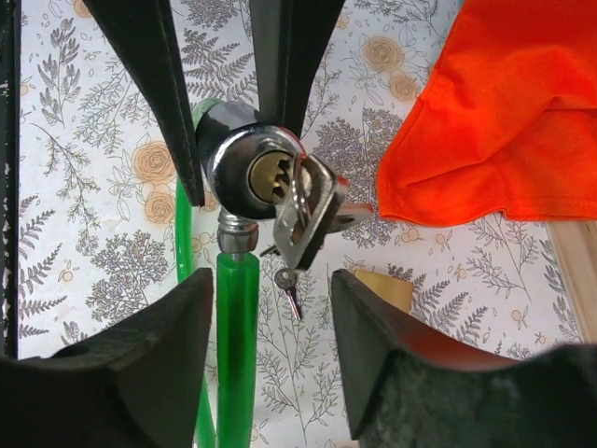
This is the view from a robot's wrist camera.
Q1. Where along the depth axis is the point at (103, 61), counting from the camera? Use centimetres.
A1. 35.7 cm

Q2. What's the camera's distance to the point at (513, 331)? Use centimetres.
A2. 34.1 cm

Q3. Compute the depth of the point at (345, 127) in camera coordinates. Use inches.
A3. 14.6 in

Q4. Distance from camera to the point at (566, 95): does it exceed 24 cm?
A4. yep

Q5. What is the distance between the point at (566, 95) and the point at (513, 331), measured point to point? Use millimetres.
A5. 191 mm

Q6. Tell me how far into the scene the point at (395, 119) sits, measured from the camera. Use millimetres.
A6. 378 mm

